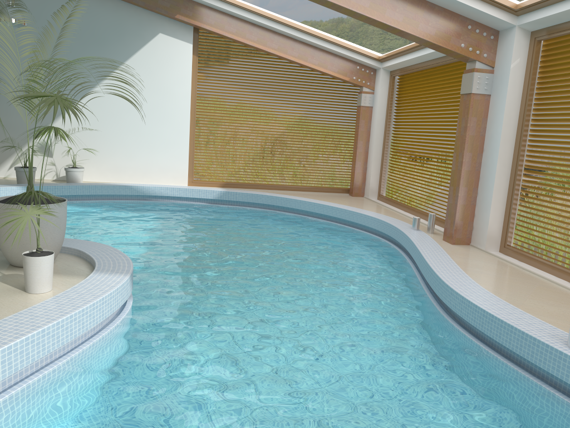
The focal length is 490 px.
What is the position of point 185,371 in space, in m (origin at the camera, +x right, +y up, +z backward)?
(-0.72, -1.14, -3.56)

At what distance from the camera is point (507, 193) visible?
271 inches

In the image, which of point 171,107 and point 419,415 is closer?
point 419,415

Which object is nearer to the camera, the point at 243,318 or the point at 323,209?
the point at 243,318

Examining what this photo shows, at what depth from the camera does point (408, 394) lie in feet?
11.4

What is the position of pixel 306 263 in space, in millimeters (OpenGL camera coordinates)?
(291, -670, -6710)

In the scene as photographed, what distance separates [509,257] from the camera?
678 cm

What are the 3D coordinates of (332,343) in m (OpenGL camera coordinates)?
(0.41, -1.10, -4.22)

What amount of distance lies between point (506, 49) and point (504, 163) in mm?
1533

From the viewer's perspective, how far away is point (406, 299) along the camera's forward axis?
5492 mm

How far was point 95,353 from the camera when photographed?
3738 millimetres

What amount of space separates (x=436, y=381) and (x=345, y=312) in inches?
55.2

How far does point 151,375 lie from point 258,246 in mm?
4085

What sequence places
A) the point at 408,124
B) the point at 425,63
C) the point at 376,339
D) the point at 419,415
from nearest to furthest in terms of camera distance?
the point at 419,415
the point at 376,339
the point at 425,63
the point at 408,124

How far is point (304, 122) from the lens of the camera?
40.8ft

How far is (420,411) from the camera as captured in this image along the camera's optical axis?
3.25 meters

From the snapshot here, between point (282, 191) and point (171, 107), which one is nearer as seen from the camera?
point (171, 107)

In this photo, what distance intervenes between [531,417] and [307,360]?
1.59m

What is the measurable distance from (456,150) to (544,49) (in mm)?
1736

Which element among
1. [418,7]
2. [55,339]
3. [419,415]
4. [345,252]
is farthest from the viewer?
[345,252]

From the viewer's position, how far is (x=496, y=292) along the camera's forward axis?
5121mm

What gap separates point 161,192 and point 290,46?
14.5 feet

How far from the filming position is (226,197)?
433 inches
